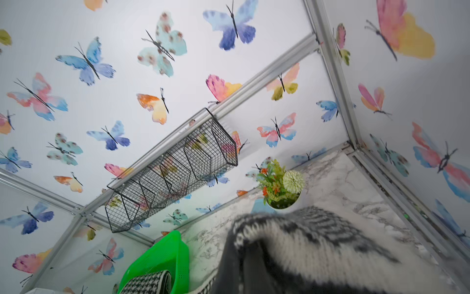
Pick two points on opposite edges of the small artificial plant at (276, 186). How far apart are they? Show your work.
True size ≈ 10.4 cm
Opposite edges: (268, 203), (285, 171)
Size in the image = sqrt((285 - 268)^2 + (203 - 171)^2) = 36 px
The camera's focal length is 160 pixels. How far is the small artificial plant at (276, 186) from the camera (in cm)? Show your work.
Distance = focal length * true size / size in the image = 160 * 10.4 / 36 = 46.2 cm
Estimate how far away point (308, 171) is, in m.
0.66
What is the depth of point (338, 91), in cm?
50.6
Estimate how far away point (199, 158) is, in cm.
66.9
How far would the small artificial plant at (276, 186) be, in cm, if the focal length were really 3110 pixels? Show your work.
Distance = focal length * true size / size in the image = 3110 * 10.4 / 36 = 898.4 cm
